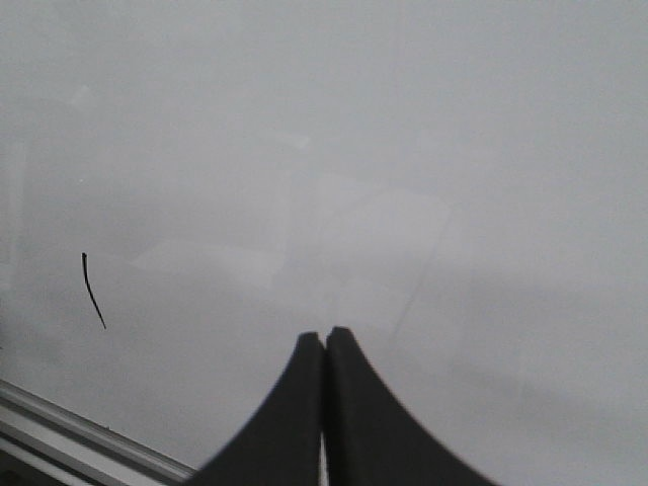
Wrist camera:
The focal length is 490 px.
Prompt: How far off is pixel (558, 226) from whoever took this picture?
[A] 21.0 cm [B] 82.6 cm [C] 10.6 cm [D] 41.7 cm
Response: A

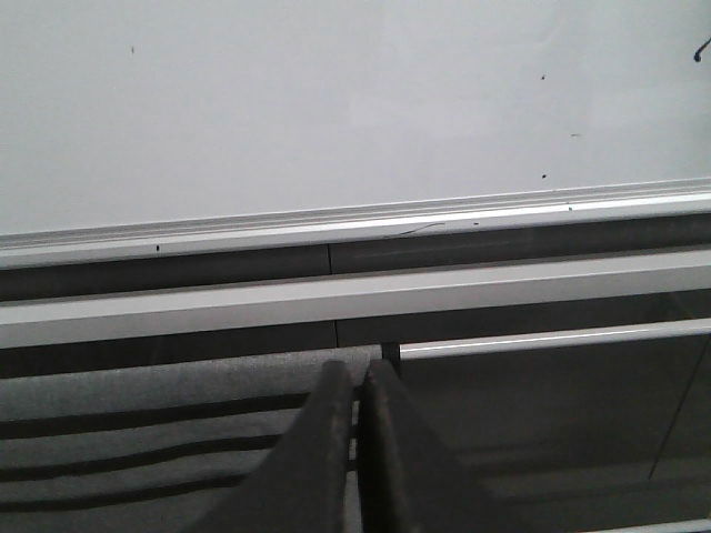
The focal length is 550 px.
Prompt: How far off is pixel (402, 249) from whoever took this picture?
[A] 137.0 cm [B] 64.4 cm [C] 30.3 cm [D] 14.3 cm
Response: C

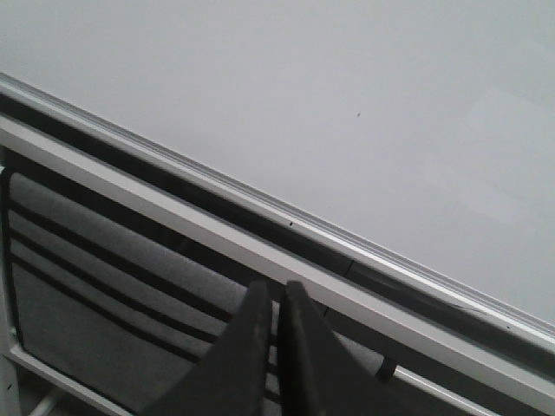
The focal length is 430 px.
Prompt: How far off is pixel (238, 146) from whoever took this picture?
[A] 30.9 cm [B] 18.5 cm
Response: A

